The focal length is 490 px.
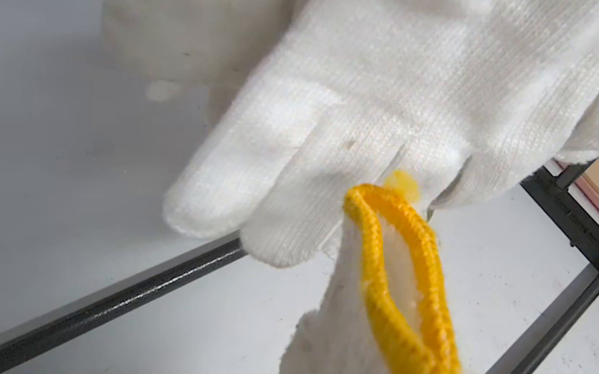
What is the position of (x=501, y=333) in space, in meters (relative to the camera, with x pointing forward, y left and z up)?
(0.383, -0.169, -0.114)

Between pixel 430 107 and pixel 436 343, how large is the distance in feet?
0.259

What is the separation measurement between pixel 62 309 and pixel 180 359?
0.073 m

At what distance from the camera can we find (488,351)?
370mm

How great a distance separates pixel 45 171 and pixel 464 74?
1.041 feet

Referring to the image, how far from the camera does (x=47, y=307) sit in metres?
0.317

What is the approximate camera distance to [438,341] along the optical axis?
85 millimetres

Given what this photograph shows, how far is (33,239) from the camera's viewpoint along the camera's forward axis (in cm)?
33.9

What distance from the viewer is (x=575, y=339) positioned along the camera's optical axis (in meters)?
0.398

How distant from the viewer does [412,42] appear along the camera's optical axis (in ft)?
0.428

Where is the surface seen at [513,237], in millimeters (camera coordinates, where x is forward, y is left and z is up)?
(450, -212, -46)

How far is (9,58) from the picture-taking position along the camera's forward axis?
1.368 ft

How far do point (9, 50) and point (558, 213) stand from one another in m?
0.507

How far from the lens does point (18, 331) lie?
12.05 inches

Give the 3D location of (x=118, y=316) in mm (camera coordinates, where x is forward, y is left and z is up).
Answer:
(323, 105, -73)

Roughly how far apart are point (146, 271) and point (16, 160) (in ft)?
0.374

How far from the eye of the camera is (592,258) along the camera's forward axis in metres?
0.455

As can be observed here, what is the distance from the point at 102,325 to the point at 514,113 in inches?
10.65
